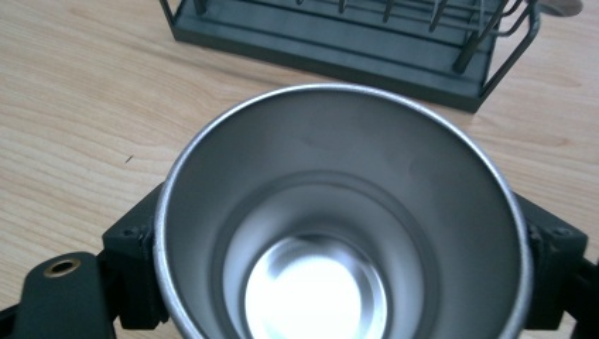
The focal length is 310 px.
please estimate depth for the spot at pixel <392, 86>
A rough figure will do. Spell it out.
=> Twenty-one centimetres
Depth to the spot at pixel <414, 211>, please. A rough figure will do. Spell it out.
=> Eight centimetres
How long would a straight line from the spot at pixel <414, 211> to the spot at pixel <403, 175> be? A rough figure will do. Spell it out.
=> One centimetre
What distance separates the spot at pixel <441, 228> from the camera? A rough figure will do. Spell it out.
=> Eight centimetres
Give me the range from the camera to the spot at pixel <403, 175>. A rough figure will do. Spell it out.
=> Eight centimetres
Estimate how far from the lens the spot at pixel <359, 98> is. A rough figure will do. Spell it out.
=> Seven centimetres
